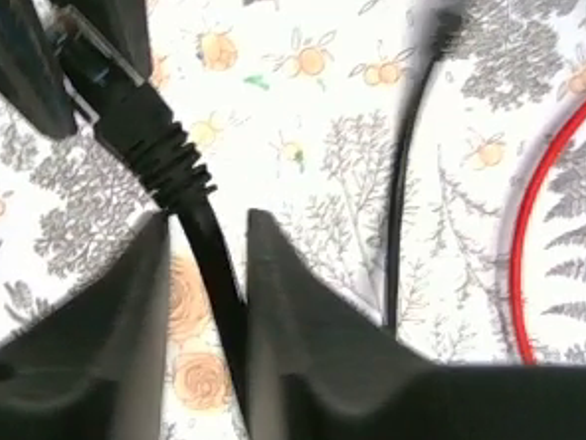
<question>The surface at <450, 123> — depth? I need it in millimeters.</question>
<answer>369 millimeters</answer>
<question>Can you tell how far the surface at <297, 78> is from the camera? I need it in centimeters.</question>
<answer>36.0 centimeters</answer>
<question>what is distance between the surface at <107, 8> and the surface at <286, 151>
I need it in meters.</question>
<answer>0.236 meters</answer>
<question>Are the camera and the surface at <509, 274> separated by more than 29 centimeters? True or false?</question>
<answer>true</answer>
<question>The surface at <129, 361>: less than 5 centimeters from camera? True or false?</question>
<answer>false</answer>
